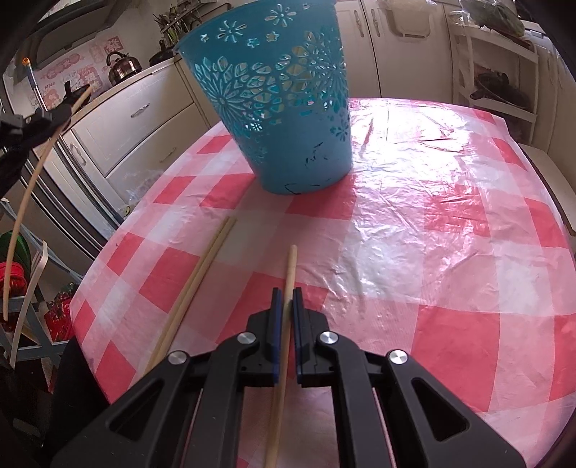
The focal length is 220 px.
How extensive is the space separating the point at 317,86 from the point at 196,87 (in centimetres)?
142.8

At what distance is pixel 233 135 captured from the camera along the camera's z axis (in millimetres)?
164

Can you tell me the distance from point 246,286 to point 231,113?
12.4cm

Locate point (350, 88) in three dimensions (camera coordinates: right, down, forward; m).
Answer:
(0.300, -0.740, 0.852)

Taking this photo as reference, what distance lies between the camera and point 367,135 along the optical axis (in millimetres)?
226

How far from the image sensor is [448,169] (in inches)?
6.22

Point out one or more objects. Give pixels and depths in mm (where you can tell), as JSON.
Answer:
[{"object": "red-checked tablecloth", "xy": [449, 230], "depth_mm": 124}, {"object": "white rack", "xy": [504, 109]}, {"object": "basket", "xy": [284, 119], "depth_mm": 134}]

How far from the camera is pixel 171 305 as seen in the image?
15.3 centimetres

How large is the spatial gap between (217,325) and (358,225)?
119 mm

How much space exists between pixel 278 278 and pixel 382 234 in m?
0.077

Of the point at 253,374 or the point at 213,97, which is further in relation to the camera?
the point at 213,97

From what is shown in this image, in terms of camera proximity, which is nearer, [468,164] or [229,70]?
[229,70]

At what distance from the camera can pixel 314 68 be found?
0.110 m

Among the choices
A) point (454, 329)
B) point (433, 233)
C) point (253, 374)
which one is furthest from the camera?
point (433, 233)

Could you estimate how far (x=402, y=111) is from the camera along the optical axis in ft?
0.806

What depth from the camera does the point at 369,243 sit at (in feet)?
0.460

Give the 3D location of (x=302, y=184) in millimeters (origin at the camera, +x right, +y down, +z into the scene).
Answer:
(12, -48, 183)

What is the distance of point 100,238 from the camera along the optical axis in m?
0.435
